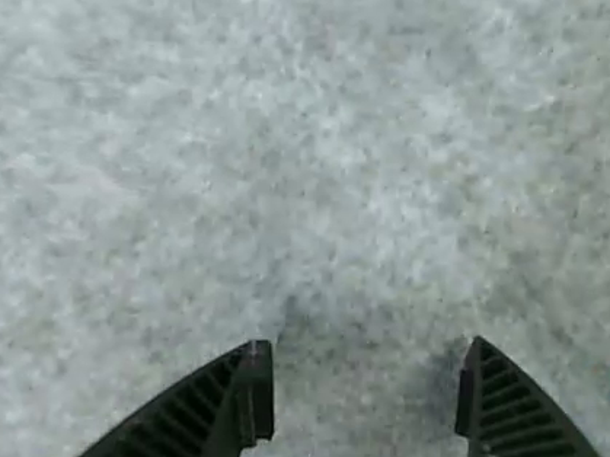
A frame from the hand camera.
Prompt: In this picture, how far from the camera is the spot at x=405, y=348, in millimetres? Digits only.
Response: 130

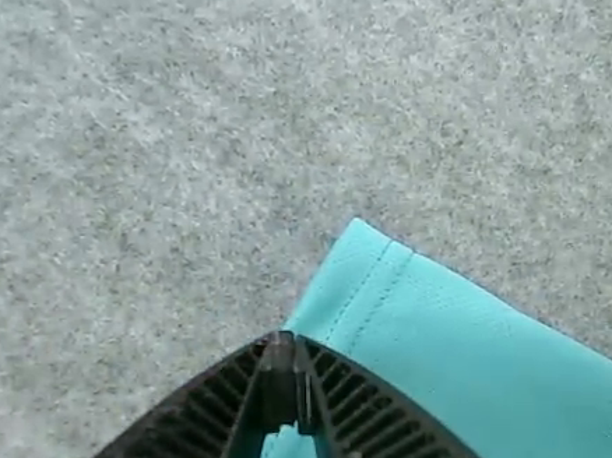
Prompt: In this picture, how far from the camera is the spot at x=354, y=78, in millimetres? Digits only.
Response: 186

